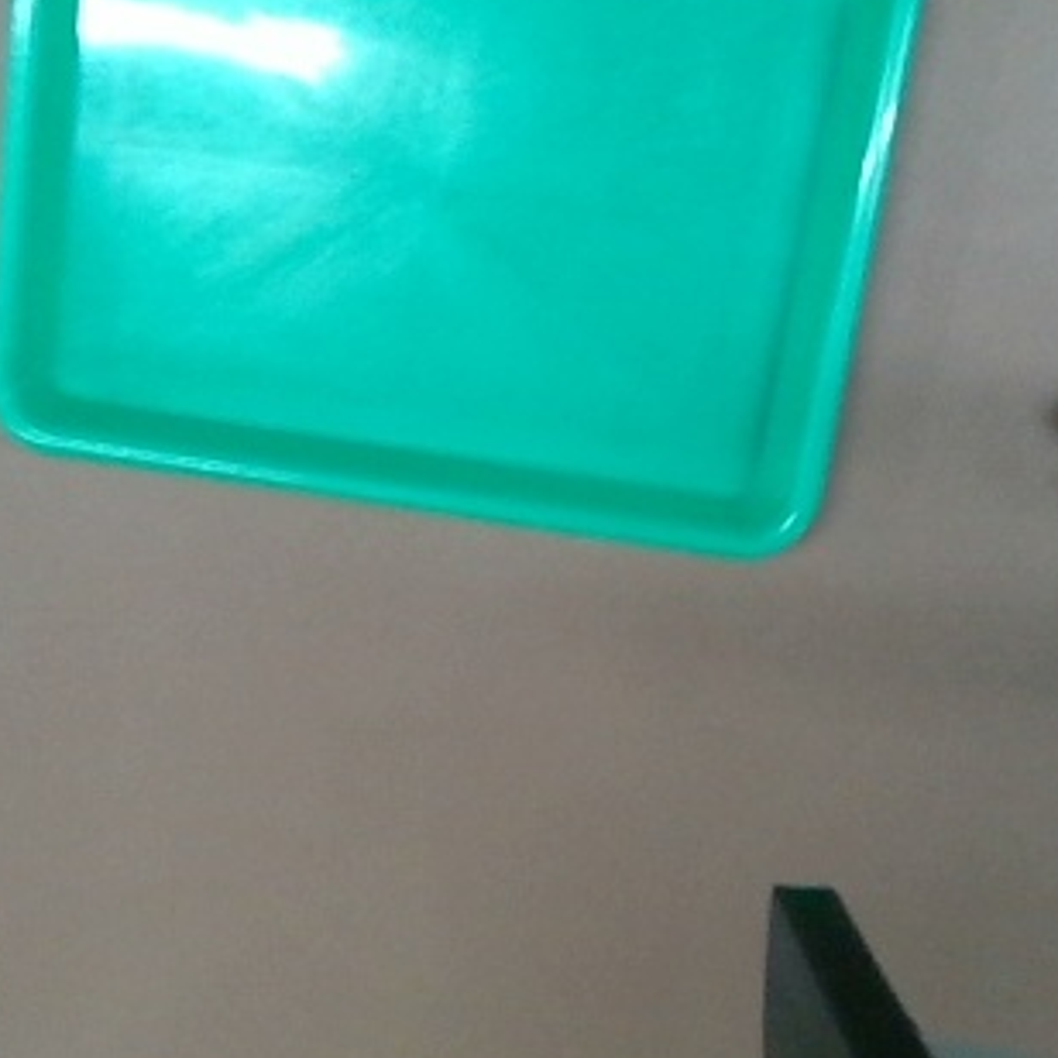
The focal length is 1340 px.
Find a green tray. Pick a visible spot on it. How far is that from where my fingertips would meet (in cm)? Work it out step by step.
Where the fingertips would meet: pixel (377, 961), depth ≈ 16.4 cm
Green tray: pixel (451, 170), depth ≈ 52.8 cm
Forward = object depth - fingertip depth = 52.8 - 16.4 = 36.4 cm
Right of the fingertips ≈ 0.7 cm
Down from the fingertips ≈ -17.6 cm
Distance = sqrt(forward^2 + right^2 + down^2) = sqrt(36.4^2 + 0.7^2 + (-17.6)^2) = 40.4 cm
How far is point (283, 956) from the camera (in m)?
0.60
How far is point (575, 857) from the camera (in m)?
0.59
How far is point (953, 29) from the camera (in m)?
0.51
